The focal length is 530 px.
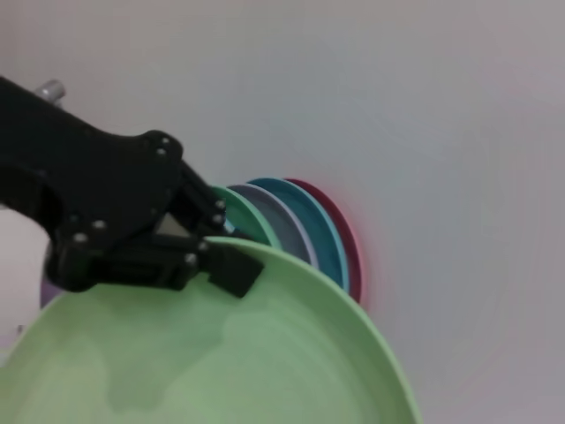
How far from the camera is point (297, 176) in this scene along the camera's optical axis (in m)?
0.56

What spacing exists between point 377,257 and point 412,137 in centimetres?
11.7

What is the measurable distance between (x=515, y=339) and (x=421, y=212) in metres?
0.13

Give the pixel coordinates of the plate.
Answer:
[221,353]

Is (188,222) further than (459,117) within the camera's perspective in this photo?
No

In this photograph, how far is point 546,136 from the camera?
1.291ft

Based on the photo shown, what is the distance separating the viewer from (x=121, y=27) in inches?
29.31

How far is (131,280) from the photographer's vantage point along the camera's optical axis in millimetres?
244

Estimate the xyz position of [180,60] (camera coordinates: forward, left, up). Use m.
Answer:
(0.671, 0.135, 0.191)

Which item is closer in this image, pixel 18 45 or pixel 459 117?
pixel 459 117

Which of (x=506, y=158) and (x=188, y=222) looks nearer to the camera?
(x=188, y=222)

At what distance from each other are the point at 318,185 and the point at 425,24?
0.597 ft

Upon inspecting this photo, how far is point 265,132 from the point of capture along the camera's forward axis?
1.926ft

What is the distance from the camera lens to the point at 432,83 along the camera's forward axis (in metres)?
0.45

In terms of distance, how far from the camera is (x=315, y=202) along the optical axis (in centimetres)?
50.0

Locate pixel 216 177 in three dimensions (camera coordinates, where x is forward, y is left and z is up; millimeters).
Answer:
(652, 88, 44)

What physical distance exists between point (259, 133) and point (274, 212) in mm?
138

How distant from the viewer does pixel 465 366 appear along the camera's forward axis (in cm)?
45.8
